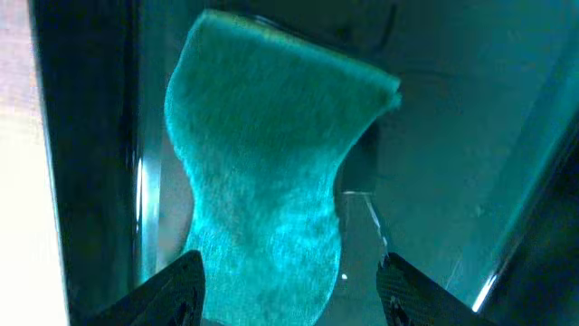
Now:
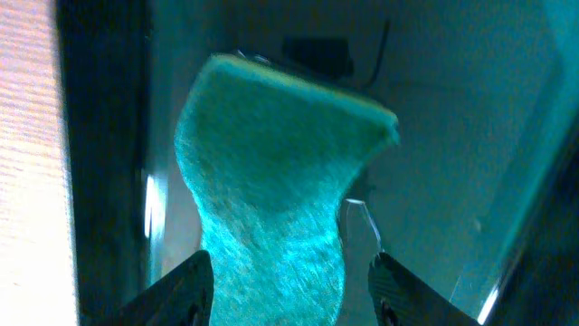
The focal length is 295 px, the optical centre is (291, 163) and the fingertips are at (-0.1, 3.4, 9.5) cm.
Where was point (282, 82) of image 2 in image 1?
[277, 39]
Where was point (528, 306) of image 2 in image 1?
[526, 292]
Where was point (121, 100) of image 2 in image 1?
[106, 55]
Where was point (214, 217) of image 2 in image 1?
[206, 189]
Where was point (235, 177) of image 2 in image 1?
[227, 145]
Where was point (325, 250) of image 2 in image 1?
[321, 225]
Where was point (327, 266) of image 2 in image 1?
[323, 243]
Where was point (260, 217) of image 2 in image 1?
[252, 187]
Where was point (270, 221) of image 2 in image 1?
[264, 191]
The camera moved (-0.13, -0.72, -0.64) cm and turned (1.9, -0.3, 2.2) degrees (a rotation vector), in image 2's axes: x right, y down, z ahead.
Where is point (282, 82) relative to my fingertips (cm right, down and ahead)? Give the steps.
Match in image 1: (277, 39)
Lens distortion: small
With the camera's turn undone = (277, 39) rotated by (-1.9, 0.3, -2.2) degrees = (274, 51)
Shift in y = 51 - 82 = -31 px
Pixels from centre = 51 - 163 = -112 px
Depth = (focal length × move down - pixels from centre × move ahead) / shift = (295 × (-0.72) - (-112) × (-0.64)) / (-31) = (-212.4 - 71.68) / (-31) = -284.08 / (-31) = 9.2 cm
Right of the camera = (x - centre x) × depth / focal length = (282 - 291) × 9.2 / 295 = -0.3 cm
Down from the camera = (y - centre y) × depth / focal length = (82 - 163) × 9.2 / 295 = -2.5 cm
From the fingertips = (right, down, depth) - fingertips = (-0.3, -2.5, 9.2) - (-0.1, 3.4, 9.5) = (-0.2, -5.9, -0.3) cm
Between the fingers? no
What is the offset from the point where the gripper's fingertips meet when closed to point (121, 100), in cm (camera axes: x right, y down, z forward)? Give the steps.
Match in image 1: (106, 55)
Lens distortion: small
With the camera's turn undone = (106, 55) rotated by (-1.9, 0.3, -2.2) degrees = (106, 73)
Shift in y = 73 - 100 = -27 px
Pixels from centre = 73 - 163 = -90 px
Depth = (focal length × move down - pixels from centre × move ahead) / shift = (295 × (-0.72) - (-90) × (-0.64)) / (-27) = (-212.4 - 57.6) / (-27) = -270 / (-27) = 10.0 cm
Right of the camera = (x - centre x) × depth / focal length = (121 - 291) × 10.0 / 295 = -5.8 cm
Down from the camera = (y - centre y) × depth / focal length = (100 - 163) × 10.0 / 295 = -2.1 cm
From the fingertips = (right, down, depth) - fingertips = (-5.8, -2.1, 10.0) - (-0.1, 3.4, 9.5) = (-5.7, -5.5, 0.5) cm
Between the fingers? no
